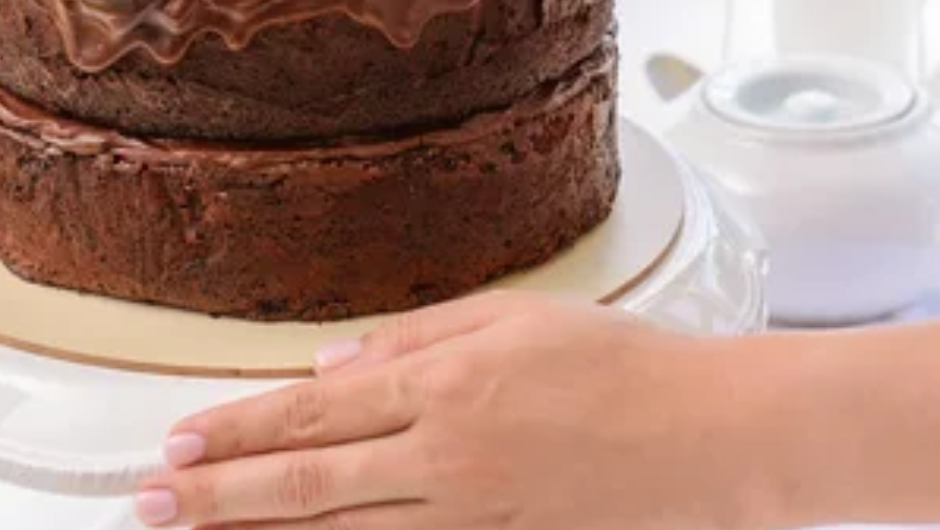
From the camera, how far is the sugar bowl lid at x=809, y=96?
132.2 centimeters.
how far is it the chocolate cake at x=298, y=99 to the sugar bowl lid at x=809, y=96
28.6 centimeters.
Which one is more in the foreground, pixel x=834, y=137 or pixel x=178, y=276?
Pixel x=178, y=276.
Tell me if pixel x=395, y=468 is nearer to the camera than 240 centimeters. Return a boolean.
True
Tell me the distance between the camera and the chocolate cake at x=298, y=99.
109.7 centimeters.
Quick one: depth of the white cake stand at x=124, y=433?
105.1 centimeters.
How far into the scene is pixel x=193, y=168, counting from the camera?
110.3 centimeters.
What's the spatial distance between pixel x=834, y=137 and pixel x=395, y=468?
32.8 centimeters.
